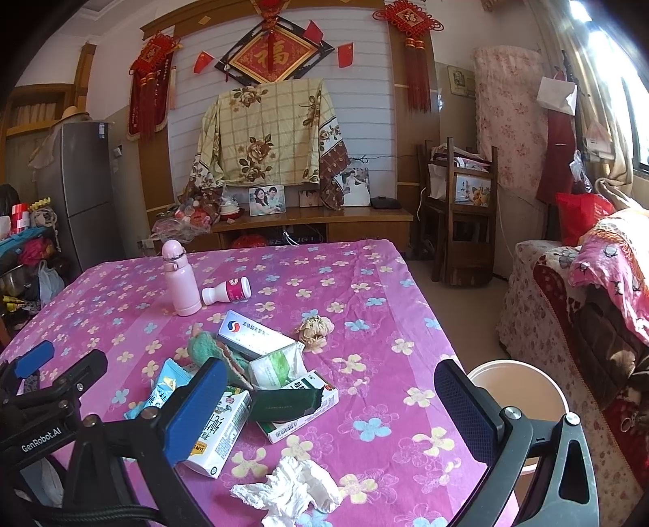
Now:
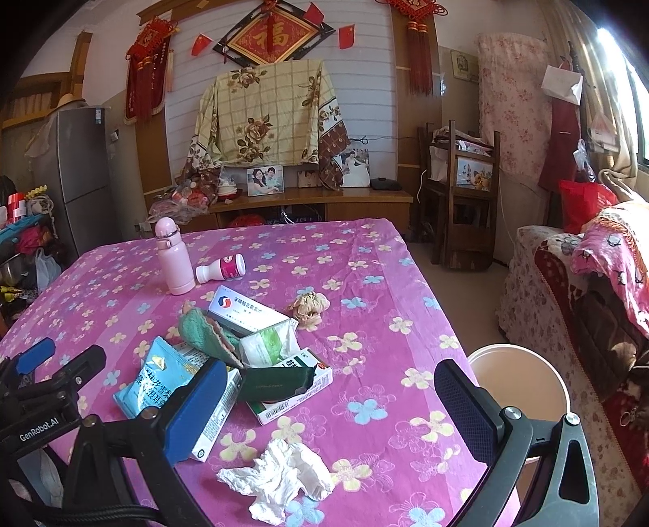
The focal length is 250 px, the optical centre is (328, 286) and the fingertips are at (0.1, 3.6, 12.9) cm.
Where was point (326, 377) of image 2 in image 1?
[332, 397]
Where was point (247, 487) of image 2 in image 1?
[260, 501]
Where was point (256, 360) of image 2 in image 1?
[265, 382]
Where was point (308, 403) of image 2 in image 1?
[316, 422]
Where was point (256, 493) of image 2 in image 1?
[268, 507]
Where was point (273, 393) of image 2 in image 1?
[283, 414]
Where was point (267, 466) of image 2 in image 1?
[279, 482]
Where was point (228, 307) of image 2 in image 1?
[237, 331]
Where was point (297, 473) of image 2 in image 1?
[307, 488]
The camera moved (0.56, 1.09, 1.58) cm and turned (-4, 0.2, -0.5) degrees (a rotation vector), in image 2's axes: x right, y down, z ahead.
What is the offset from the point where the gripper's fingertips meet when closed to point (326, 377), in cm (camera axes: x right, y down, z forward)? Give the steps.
In image 1: (332, 397)
Lens distortion: small
With the camera's turn undone = (332, 397) rotated by (4, -0.2, 0.5) degrees = (330, 377)
Parallax in x = 330 - 326 = 4 px, too small to triangulate
Depth by eye ~ 28.2 cm
Right of the camera ~ -0.3 cm
Down from the camera ~ 10.8 cm
Offset = (right, down, depth) - fingertips = (-0.3, 10.8, 28.2) - (0.1, 3.6, 12.9) = (-0.4, 7.2, 15.3) cm
Between the fingers? no
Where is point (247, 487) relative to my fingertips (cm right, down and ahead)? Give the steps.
In image 1: (260, 501)
Lens distortion: too large to triangulate
Depth by eye ~ 15.5 cm
Right of the camera ~ -7.1 cm
Down from the camera ~ 17.4 cm
Offset = (right, down, depth) - fingertips = (-7.1, 17.4, 15.5) - (0.1, 3.6, 12.9) = (-7.2, 13.8, 2.6) cm
Between the fingers? no
